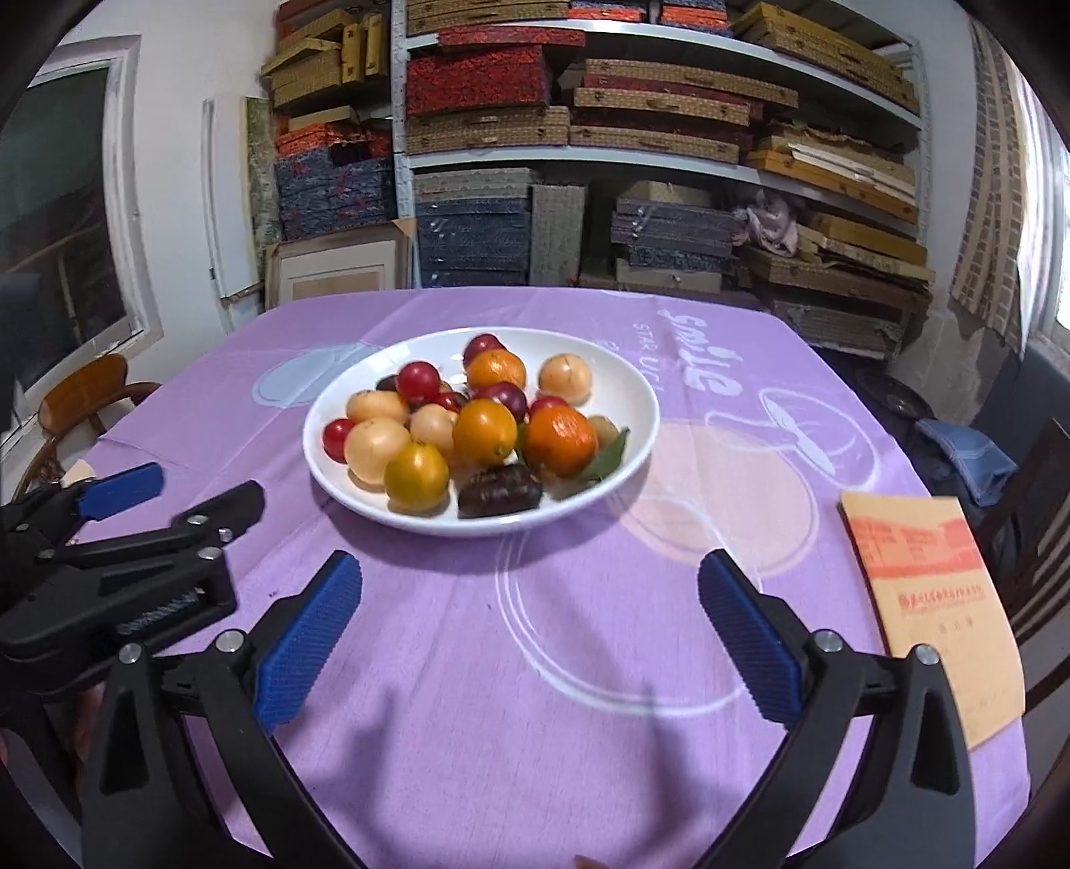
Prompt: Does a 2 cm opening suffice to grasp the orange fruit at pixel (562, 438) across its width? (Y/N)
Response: N

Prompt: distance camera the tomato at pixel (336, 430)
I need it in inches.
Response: Around 10.3 in

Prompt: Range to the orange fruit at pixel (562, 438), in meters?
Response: Around 0.235 m

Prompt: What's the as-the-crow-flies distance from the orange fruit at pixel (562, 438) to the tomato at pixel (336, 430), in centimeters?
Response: Around 15.4 cm

